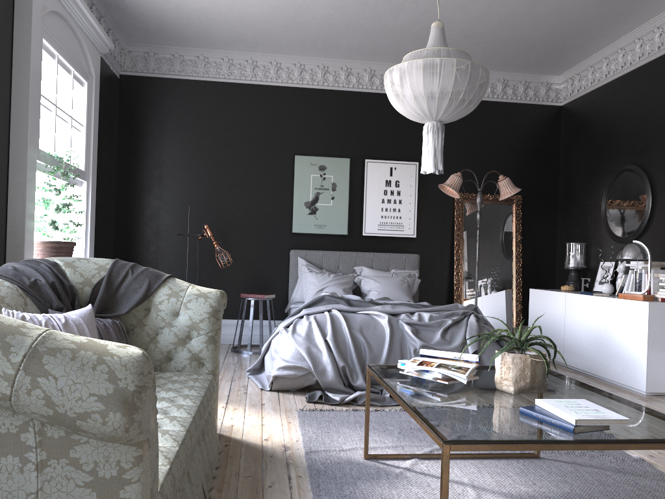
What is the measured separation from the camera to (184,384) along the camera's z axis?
10.5ft

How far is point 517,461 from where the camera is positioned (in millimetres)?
3445

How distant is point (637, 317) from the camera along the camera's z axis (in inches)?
217

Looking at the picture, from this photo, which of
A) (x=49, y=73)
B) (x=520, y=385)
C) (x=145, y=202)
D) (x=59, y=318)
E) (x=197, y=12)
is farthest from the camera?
(x=145, y=202)

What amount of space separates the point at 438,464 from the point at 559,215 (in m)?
5.92

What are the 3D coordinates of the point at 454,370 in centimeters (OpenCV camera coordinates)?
(60, 54, 283)

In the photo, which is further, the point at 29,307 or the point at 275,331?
the point at 275,331

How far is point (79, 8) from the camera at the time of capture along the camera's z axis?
5.27 m

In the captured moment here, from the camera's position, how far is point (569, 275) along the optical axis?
751 centimetres

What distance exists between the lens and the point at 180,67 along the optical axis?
764 cm

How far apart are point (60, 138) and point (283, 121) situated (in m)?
3.27

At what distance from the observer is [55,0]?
4850 mm

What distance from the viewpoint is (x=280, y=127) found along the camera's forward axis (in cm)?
785

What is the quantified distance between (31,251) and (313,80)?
15.1ft

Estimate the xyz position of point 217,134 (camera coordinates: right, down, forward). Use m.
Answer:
(-1.55, -1.70, 7.74)

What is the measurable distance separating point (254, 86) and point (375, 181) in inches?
82.0

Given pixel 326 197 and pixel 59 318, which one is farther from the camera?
pixel 326 197

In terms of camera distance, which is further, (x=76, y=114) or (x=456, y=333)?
(x=76, y=114)

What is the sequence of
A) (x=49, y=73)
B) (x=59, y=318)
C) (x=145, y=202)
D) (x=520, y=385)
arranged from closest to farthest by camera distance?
1. (x=520, y=385)
2. (x=59, y=318)
3. (x=49, y=73)
4. (x=145, y=202)

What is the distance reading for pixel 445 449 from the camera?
6.47ft

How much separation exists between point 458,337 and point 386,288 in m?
2.07

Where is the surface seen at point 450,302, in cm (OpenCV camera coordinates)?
(167, 59, 815)

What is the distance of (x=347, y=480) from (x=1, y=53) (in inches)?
151
